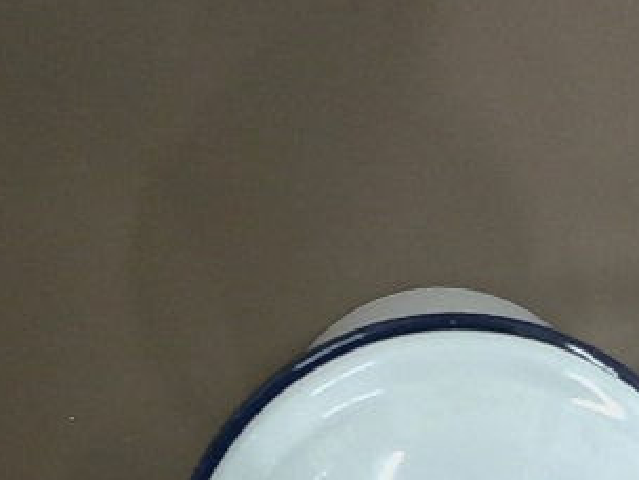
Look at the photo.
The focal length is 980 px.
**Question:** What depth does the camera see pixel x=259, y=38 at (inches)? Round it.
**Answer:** 11 inches from the camera.

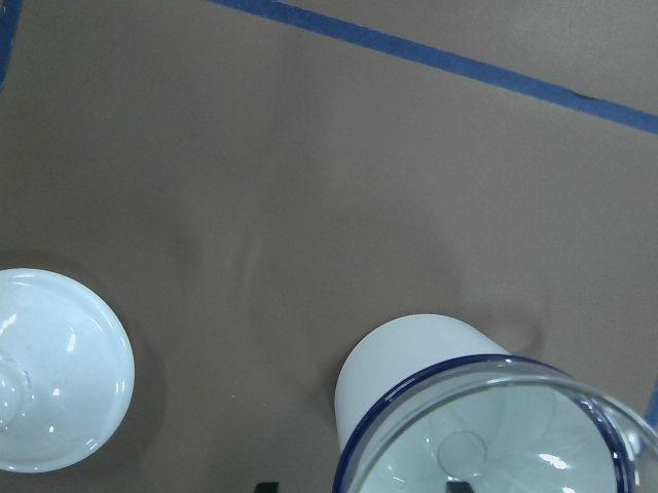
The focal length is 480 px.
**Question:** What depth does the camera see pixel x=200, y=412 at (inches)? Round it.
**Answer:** 10 inches from the camera.

